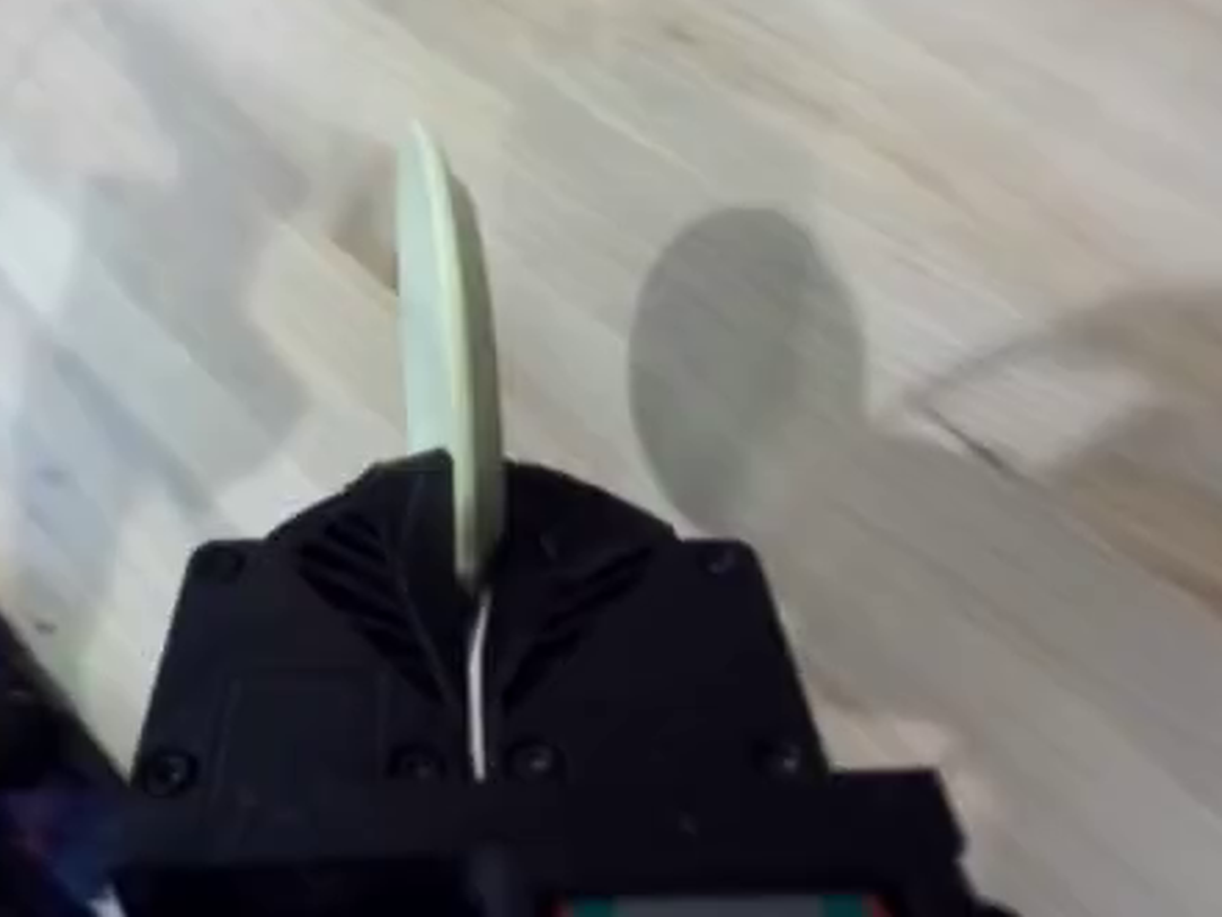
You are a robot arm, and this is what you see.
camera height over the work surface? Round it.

It's 14 inches up.

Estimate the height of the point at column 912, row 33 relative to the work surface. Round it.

Its height is 0 inches.

